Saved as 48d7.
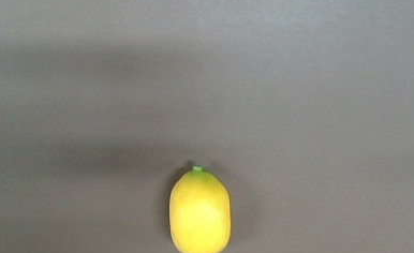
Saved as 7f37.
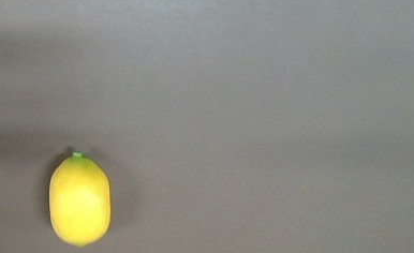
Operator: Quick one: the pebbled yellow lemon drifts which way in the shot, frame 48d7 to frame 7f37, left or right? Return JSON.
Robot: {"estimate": "left"}
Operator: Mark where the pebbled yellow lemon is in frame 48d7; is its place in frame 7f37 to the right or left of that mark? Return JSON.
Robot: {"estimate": "left"}
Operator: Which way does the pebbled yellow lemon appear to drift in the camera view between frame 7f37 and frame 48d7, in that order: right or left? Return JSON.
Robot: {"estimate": "right"}
